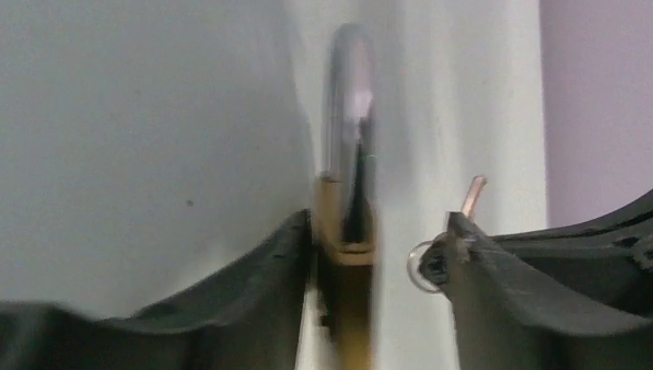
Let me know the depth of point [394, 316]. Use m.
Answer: 0.223 m
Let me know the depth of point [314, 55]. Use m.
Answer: 0.162 m
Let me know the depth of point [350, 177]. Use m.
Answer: 0.126 m
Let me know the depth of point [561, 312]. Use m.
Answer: 0.068 m
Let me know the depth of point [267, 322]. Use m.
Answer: 0.091 m
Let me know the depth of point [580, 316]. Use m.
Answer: 0.063 m
